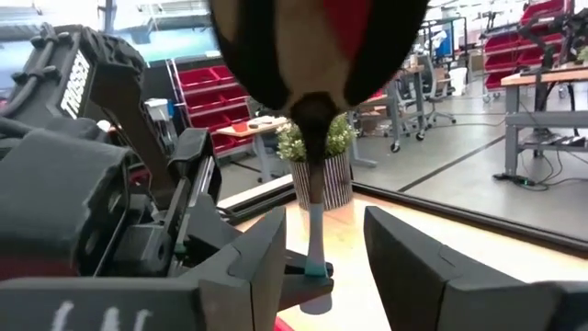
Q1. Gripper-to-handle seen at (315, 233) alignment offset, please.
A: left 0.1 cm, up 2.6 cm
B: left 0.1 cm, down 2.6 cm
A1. B: left 0.1 cm, down 2.6 cm

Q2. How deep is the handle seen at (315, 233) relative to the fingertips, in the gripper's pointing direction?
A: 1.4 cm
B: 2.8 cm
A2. B: 2.8 cm

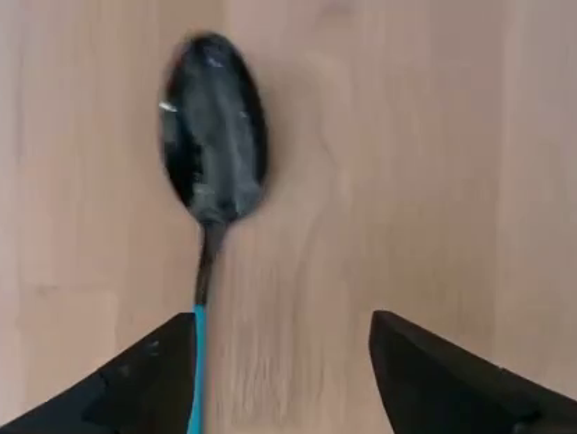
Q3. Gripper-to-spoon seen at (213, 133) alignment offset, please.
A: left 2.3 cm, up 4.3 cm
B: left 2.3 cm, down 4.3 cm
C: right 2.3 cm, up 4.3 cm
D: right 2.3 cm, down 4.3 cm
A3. A: left 2.3 cm, up 4.3 cm

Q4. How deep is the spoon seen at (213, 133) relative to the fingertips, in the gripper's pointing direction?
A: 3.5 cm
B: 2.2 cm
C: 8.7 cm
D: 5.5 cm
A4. D: 5.5 cm

